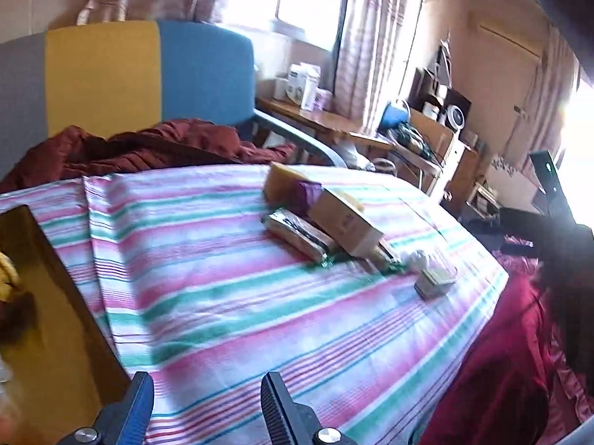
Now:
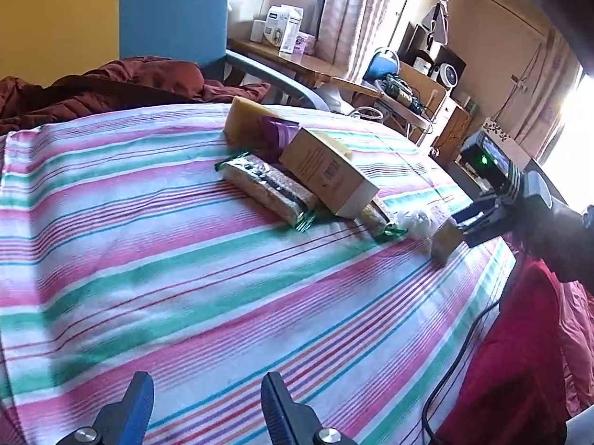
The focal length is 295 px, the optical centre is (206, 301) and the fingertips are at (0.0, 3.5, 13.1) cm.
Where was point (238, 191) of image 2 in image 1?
[278, 238]
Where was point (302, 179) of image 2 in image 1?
[325, 228]
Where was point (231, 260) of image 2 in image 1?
[276, 285]
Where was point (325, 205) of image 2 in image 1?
[342, 247]
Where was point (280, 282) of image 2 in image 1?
[311, 301]
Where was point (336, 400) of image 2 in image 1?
[353, 380]
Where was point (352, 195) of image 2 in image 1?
[363, 239]
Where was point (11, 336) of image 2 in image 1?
[118, 327]
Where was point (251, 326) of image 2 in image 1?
[293, 328]
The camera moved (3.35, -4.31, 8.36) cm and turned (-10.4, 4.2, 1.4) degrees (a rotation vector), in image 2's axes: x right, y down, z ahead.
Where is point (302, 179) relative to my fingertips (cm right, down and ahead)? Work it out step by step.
Same point in image 1: (325, 228)
Lens distortion: too large to triangulate
Depth by eye: about 28.5 cm
Right of the camera: about 10.3 cm
Down from the camera: about -13.1 cm
From the fingertips = (right, down, depth) - fingertips = (10.3, -13.1, 28.5) - (0.0, 3.5, 13.1) = (10.3, -16.6, 15.4) cm
Would closing now pinch that exact spot? no
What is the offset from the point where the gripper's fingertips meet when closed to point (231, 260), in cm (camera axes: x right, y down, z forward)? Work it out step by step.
Same point in image 1: (276, 285)
Lens distortion: small
Without the rotation = (276, 285) rotated by (10.4, -4.2, -1.4) degrees = (254, 229)
Parallax in y = 229 - 260 = -31 px
Pixels from centre = 229 - 301 = -72 px
Depth = (focal length * move down - pixels from centre * move ahead) / parallax = (295 * (-4.31) - (-72) * 8.36) / (-31) = (-1271.45 - (-601.92)) / (-31) = -669.53 / (-31) = 21.6 cm
Right of the camera = (x - centre x) * depth / focal length = (231 - 206) * 21.6 / 295 = 1.8 cm
Down from the camera = (y - centre y) * depth / focal length = (260 - 301) * 21.6 / 295 = -3.0 cm
From the fingertips = (right, down, depth) - fingertips = (1.8, -3.0, 21.6) - (0.0, 3.5, 13.1) = (1.8, -6.5, 8.5) cm
Would closing now pinch that exact spot? no
